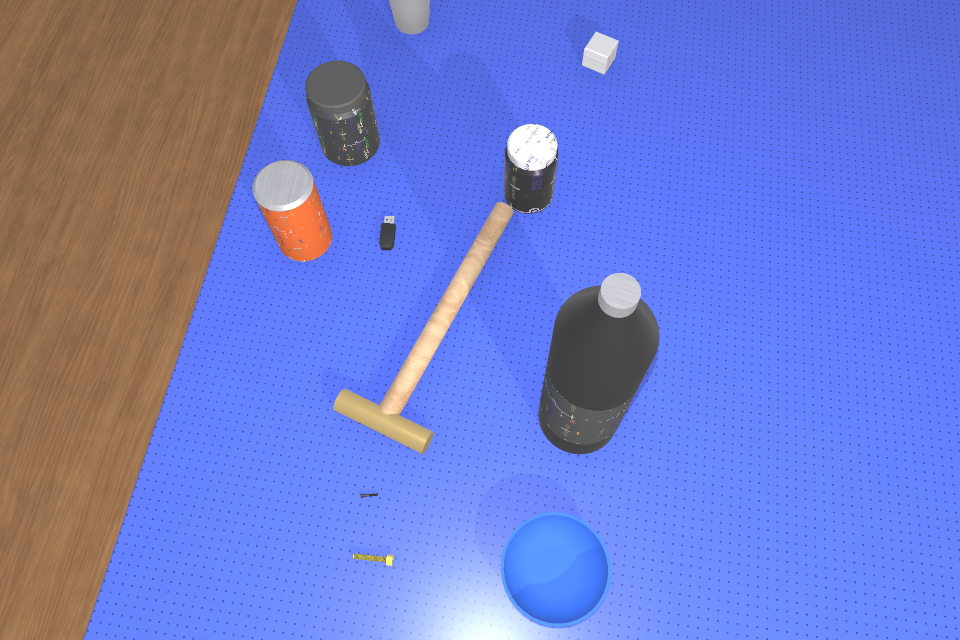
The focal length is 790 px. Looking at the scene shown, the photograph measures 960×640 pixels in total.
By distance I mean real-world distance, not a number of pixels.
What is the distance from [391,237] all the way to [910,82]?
0.724m

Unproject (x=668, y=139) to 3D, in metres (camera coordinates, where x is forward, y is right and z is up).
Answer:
(1.020, 0.244, 0.234)

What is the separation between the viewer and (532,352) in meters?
0.901

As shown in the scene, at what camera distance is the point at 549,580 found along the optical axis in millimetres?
795

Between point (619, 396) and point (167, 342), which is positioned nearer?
point (619, 396)

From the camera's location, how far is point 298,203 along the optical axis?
2.774ft

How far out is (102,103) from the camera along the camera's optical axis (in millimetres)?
2106

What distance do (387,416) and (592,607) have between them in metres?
0.284

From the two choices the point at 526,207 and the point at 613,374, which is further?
the point at 526,207

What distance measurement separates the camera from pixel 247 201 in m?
0.988

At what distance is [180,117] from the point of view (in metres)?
2.084

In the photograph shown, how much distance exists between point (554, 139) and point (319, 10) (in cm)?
45.1

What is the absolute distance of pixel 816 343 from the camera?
90.1cm

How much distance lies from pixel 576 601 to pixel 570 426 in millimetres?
176

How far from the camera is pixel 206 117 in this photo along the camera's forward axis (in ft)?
6.833

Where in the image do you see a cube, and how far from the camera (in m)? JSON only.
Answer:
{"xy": [600, 52], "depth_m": 1.036}

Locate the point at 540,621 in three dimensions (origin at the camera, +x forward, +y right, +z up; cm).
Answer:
(75.1, 5.8, -28.7)

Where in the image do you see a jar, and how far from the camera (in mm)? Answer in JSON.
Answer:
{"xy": [530, 168], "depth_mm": 887}

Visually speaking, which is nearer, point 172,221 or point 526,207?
point 526,207
